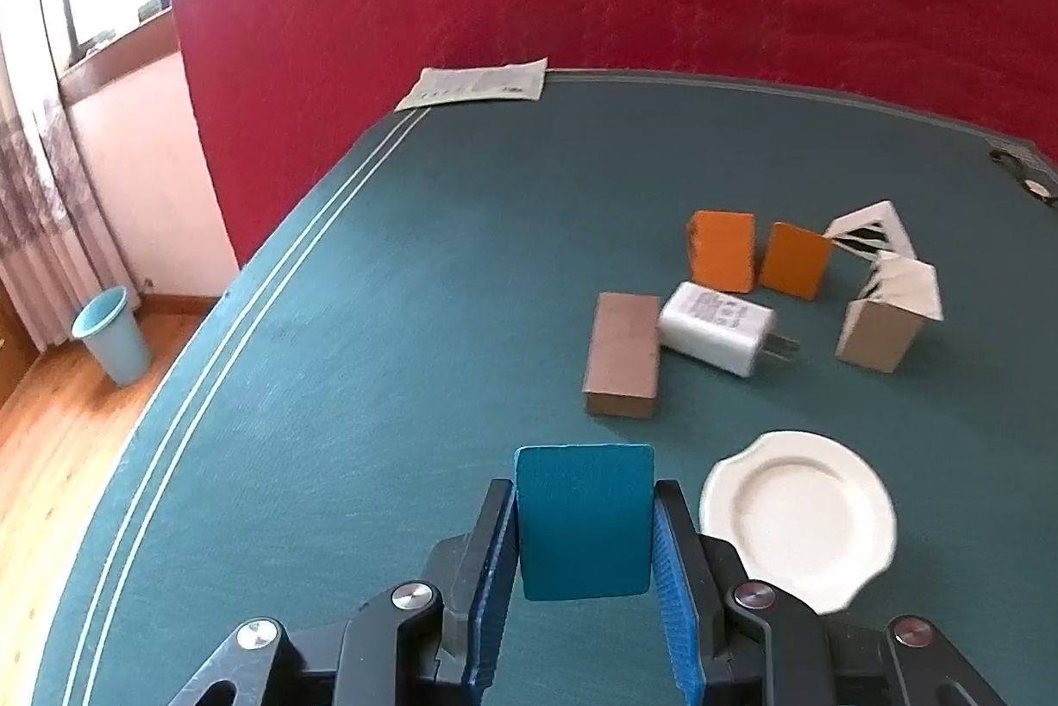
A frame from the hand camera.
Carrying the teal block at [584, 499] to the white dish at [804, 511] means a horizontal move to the right in the frame.
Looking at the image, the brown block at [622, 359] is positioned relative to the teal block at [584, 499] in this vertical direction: up.
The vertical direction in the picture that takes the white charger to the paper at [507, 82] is up.
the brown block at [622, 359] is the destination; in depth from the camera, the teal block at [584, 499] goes farther
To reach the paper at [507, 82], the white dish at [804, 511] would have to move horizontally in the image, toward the left.
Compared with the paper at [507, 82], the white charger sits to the right in the photo.
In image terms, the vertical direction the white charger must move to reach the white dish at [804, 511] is down.
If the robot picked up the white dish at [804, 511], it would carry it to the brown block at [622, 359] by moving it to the left in the frame.
